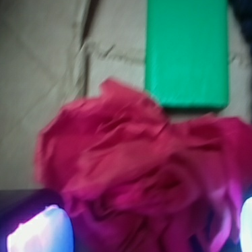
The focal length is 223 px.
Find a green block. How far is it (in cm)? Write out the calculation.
Pixel: (187, 35)
Edge pixels: (146, 34), (228, 34)
Span in pixels = 228 - 146 = 82 px
Physical span ~ 2.9 cm
Distance from the camera = focal length * physical span / span in pixels = 223 * 2.9 / 82 = 7.9 cm
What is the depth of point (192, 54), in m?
0.08
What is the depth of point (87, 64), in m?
0.10
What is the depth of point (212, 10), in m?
0.08
